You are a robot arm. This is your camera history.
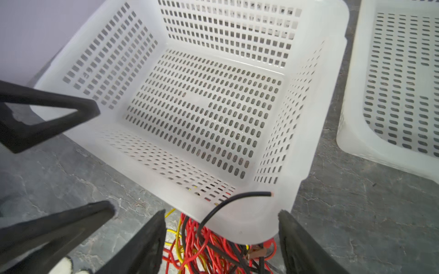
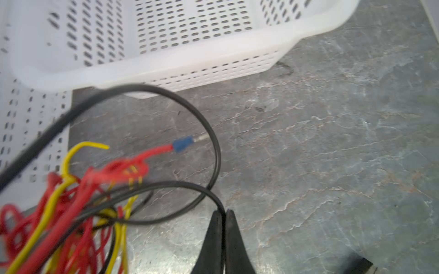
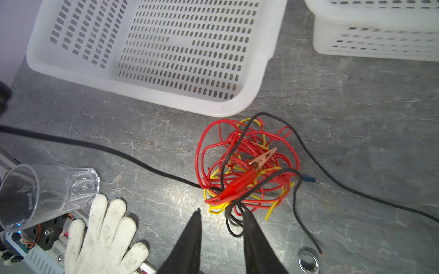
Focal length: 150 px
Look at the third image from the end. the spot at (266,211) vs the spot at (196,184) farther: the spot at (196,184)
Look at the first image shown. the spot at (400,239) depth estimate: 6.9 inches
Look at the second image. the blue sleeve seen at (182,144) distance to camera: 7.7 inches
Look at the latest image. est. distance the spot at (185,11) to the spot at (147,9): 3.6 inches
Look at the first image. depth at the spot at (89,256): 8.9 inches
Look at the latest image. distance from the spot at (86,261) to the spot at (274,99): 15.8 inches
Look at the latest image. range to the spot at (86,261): 10.3 inches
